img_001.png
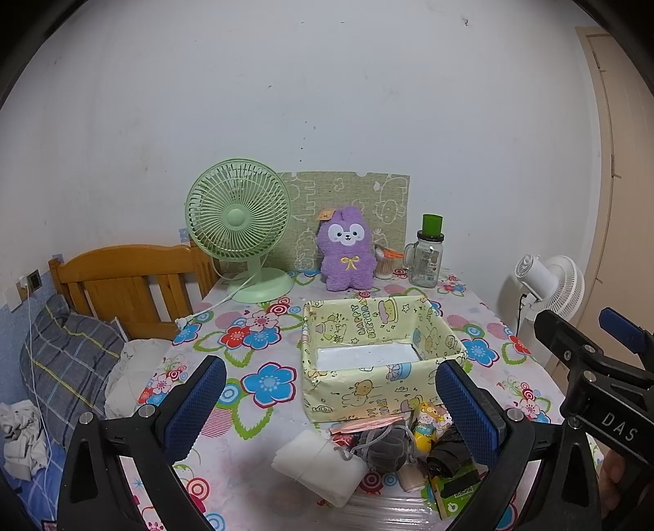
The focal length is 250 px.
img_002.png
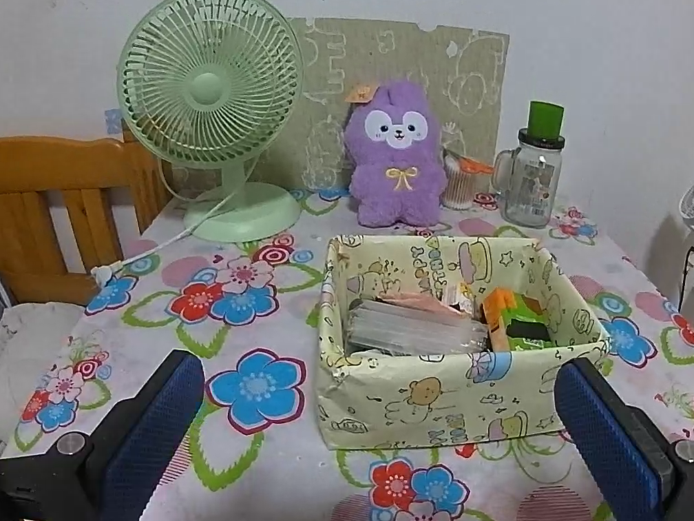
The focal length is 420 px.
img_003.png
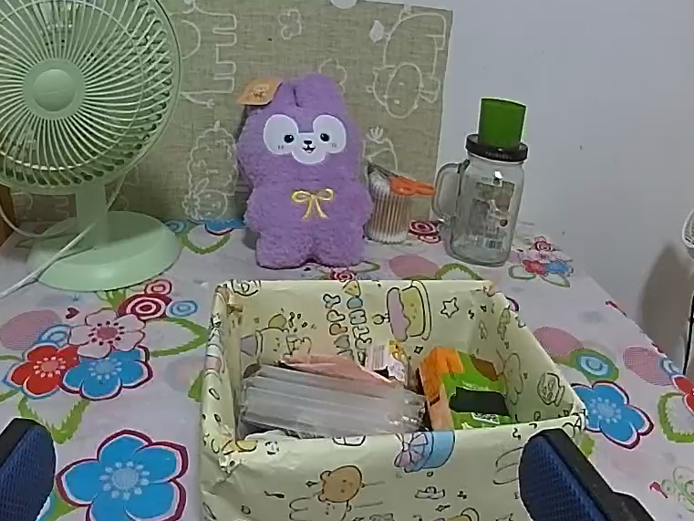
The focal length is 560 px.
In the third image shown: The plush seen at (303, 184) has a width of 13 cm.
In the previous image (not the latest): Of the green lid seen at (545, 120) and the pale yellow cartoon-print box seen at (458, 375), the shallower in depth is the pale yellow cartoon-print box.
